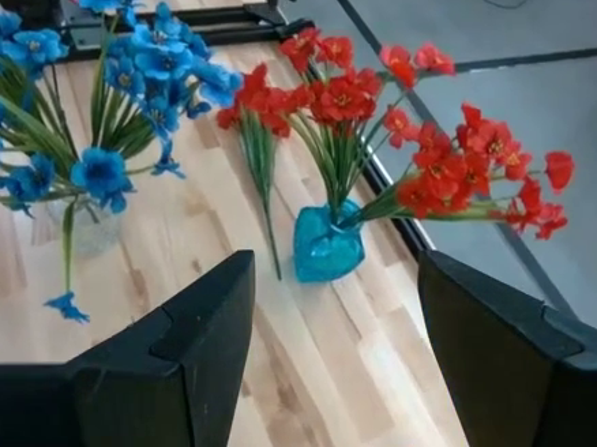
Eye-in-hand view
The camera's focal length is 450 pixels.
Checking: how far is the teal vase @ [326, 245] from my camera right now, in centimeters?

48.0 cm

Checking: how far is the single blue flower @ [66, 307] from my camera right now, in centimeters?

29.7 cm

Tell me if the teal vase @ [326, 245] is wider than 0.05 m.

yes

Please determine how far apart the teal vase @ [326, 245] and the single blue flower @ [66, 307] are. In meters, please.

0.260 m

